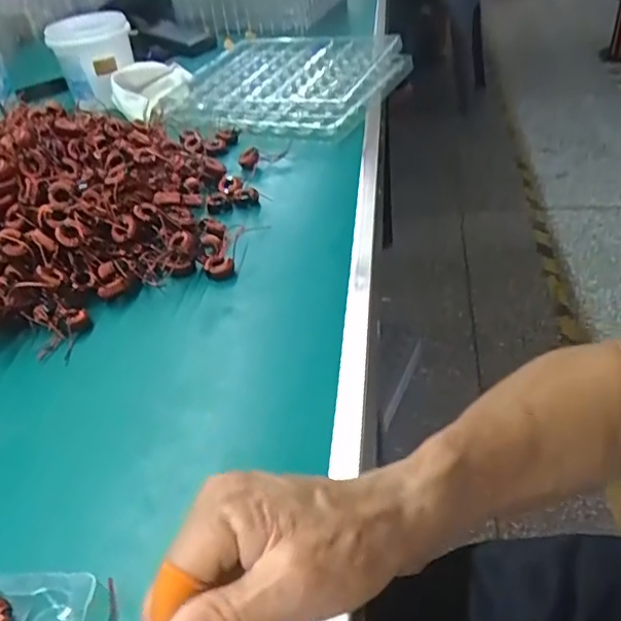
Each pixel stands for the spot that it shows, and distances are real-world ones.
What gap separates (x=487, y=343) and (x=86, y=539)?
1.245 metres

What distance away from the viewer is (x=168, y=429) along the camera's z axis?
419 mm

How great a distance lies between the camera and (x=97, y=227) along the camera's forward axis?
1.820ft

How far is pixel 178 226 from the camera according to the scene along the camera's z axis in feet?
1.919

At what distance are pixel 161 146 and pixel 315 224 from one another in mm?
238

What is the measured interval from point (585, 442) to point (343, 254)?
0.960ft

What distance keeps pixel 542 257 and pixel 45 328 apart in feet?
4.771

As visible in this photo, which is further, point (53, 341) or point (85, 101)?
point (85, 101)

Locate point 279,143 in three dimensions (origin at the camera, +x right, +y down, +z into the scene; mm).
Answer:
(-40, -212, 777)

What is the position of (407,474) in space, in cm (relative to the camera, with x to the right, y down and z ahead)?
(4.3, 7.2, 26.9)

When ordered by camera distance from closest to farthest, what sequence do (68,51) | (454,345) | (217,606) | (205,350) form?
(217,606) → (205,350) → (68,51) → (454,345)

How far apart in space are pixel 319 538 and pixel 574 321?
146.9 cm

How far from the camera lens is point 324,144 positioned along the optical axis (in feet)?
2.469

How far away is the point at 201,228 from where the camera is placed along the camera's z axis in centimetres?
59.1

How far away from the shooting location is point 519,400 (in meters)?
0.345

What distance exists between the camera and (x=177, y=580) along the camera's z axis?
221 mm

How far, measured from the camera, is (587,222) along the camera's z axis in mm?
1870

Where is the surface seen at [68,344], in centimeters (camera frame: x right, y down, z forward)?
(-19.9, 2.8, 50.2)

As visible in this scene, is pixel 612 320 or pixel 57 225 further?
pixel 612 320

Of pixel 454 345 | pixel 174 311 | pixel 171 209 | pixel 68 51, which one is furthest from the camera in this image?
pixel 454 345

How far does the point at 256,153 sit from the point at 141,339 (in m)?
0.307

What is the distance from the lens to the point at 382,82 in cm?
85.4

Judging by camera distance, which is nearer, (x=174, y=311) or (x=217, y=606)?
(x=217, y=606)
